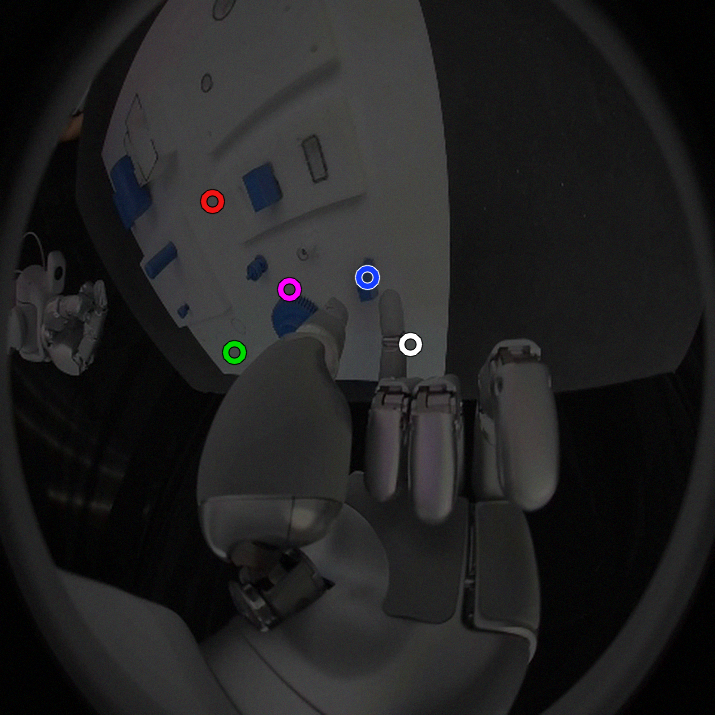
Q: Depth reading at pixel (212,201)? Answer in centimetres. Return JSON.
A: {"value_cm": 12.7}
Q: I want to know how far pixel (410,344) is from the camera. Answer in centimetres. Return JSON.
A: {"value_cm": 18.5}
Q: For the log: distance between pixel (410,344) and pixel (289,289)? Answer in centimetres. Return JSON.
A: {"value_cm": 11.9}
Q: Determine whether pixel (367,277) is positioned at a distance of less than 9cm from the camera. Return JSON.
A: {"value": false}
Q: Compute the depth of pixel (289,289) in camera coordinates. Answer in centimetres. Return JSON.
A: {"value_cm": 17.4}
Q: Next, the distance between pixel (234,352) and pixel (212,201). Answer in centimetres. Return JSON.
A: {"value_cm": 17.9}
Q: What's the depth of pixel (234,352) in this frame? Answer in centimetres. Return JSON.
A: {"value_cm": 26.3}
